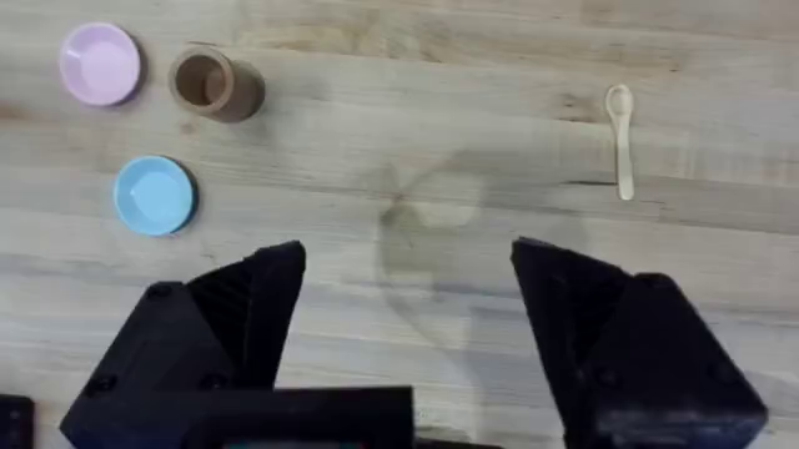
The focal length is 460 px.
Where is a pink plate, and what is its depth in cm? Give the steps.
Pixel: (98, 60)
Endpoints: (60, 64), (140, 64)
Apparent size = 140 - 60 = 80 px
Physical size ≈ 7.9 cm
Depth = focal length · physical size / apparent size = 460 · 7.9 / 80 = 45.4 cm
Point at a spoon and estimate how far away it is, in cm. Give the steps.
Pixel: (619, 104)
Endpoints: (619, 85), (619, 196)
Apparent size = 196 - 85 = 111 px
Physical size ≈ 10.8 cm
Depth = focal length · physical size / apparent size = 460 · 10.8 / 111 = 44.8 cm
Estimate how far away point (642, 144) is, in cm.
44.6
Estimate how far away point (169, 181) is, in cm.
45.2
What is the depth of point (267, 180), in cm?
45.5
